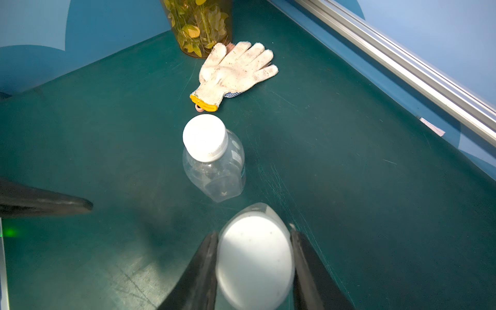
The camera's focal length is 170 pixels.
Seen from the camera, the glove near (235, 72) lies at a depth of 38.1 cm.
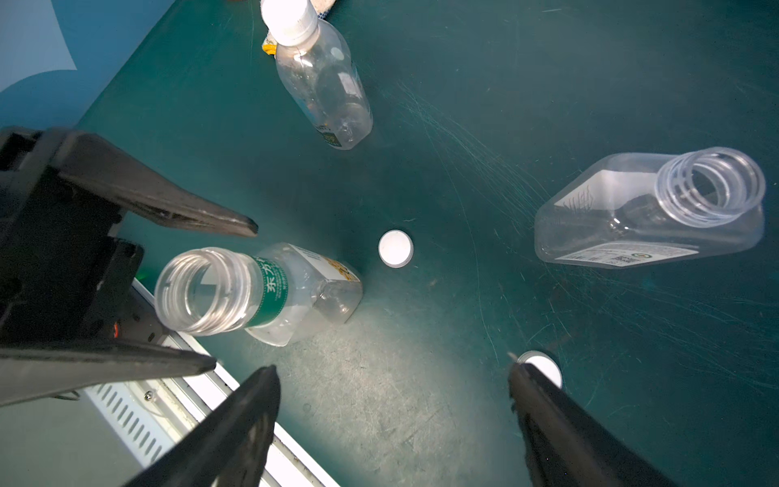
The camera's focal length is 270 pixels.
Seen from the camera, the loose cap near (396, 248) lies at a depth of 31.9 cm.
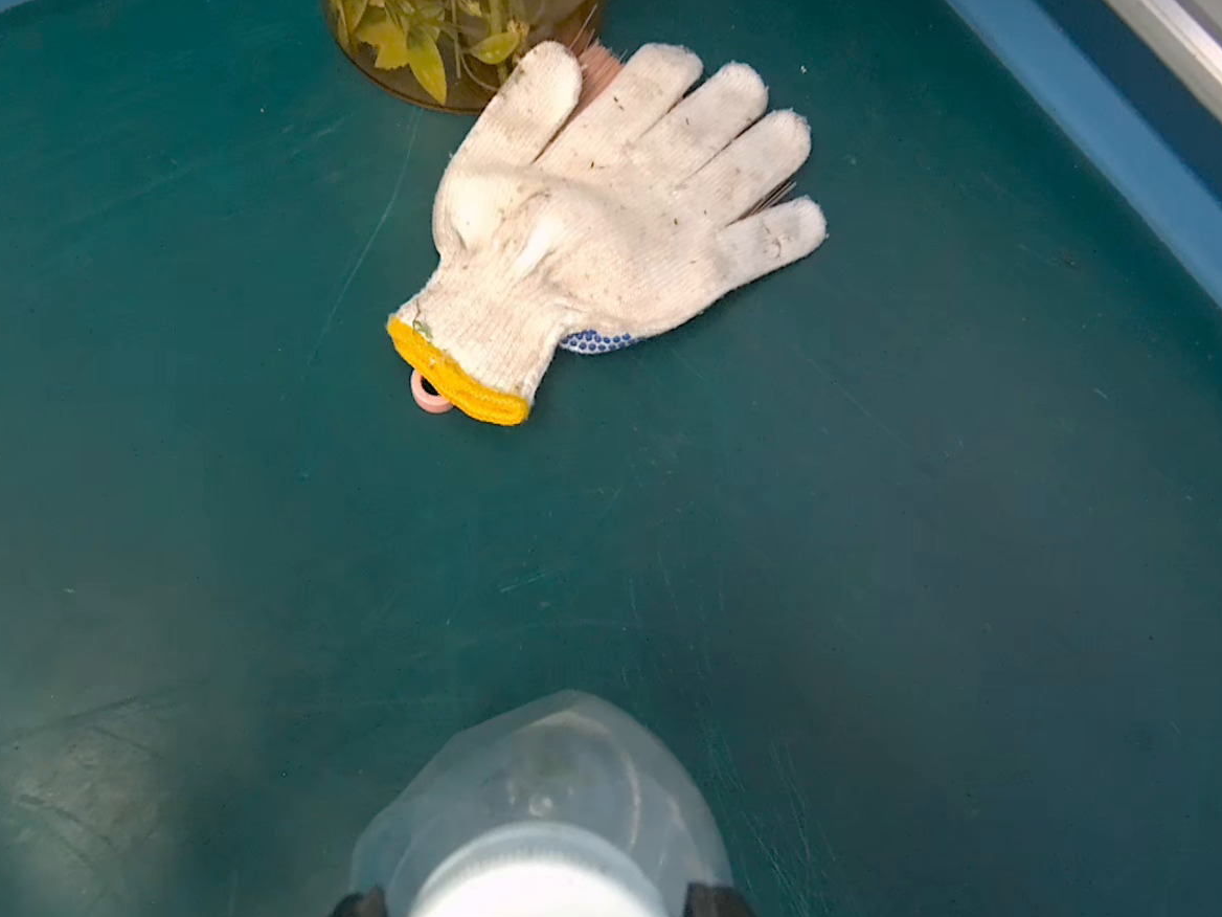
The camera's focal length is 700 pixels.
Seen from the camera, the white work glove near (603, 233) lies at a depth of 29.7 cm.
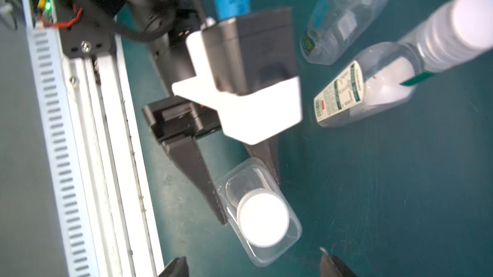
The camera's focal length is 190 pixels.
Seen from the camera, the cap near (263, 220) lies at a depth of 14.1 cm.
